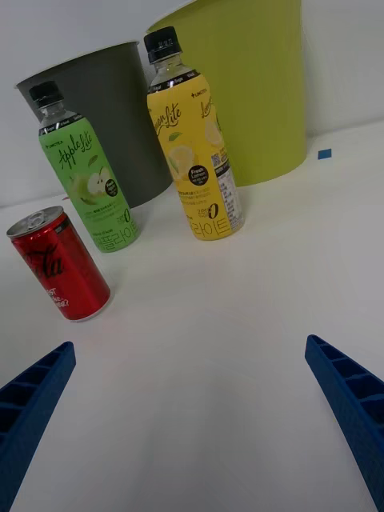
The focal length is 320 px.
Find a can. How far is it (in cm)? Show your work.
Location: (60, 265)
Opposite edges: (30, 215), (94, 315)
Apparent size = √((94 − 30)² + (315 − 215)²) = 119 px
Actual size ≈ 11.1 cm
Depth = focal length × actual size ÷ apparent size = 320 × 11.1 ÷ 119 = 29.8 cm
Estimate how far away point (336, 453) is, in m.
0.154
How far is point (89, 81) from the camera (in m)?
0.423
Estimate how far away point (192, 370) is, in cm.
22.3
